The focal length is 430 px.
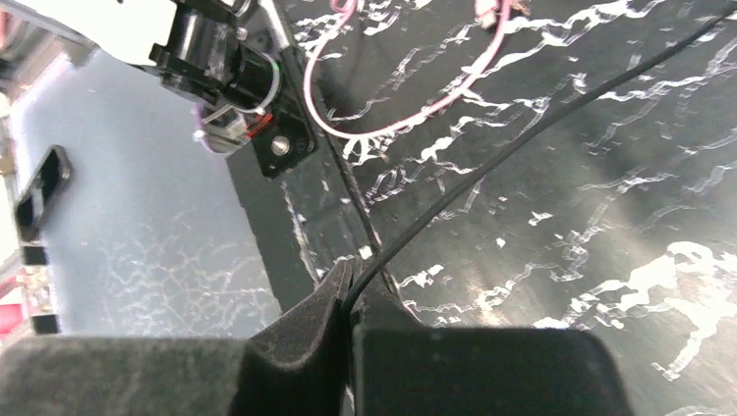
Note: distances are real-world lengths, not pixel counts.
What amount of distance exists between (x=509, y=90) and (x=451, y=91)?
0.05 m

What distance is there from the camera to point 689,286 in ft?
0.90

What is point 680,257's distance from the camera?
279 mm

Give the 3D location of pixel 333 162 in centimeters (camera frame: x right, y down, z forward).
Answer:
(-3.4, -4.4, 41.9)

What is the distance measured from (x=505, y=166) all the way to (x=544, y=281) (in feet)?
0.31

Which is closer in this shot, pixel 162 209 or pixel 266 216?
pixel 266 216

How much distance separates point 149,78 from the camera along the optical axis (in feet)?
1.87

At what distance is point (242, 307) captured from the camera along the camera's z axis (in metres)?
0.45

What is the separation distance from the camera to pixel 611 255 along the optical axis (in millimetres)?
298

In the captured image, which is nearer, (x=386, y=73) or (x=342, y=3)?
(x=386, y=73)

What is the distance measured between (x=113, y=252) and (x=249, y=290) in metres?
0.25

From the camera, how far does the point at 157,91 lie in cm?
55.8

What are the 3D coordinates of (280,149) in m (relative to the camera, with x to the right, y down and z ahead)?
(-0.090, -0.060, 0.443)

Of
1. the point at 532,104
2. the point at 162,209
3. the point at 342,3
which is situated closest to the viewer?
the point at 532,104

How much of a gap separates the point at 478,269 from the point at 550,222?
0.07 metres

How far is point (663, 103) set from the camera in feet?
0.97

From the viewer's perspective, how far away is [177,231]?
1.675ft

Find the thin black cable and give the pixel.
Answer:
[549,119]
